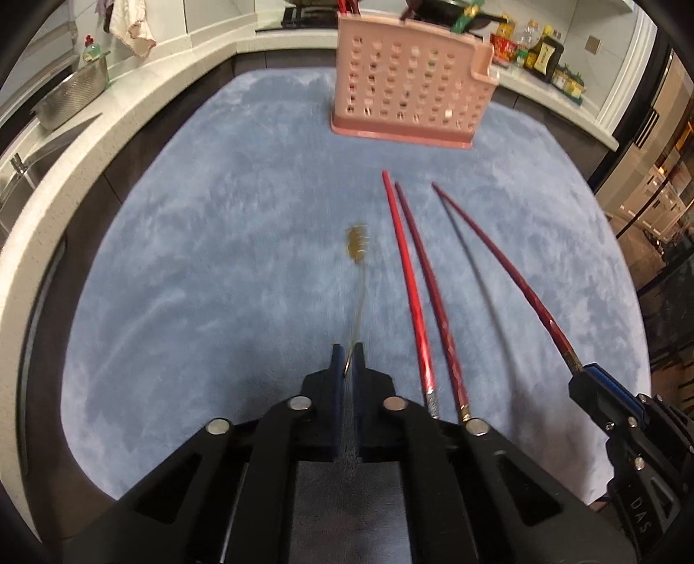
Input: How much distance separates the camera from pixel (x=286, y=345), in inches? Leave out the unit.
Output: 6.5
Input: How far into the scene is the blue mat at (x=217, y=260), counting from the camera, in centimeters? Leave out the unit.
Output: 18.9
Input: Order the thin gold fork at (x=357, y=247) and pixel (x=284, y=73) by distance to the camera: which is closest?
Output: thin gold fork at (x=357, y=247)
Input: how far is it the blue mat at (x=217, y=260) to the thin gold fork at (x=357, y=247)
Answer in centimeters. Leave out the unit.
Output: 11.0
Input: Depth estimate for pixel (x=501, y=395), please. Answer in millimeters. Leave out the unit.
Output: 157
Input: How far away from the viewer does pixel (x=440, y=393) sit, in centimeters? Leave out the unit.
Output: 15.7
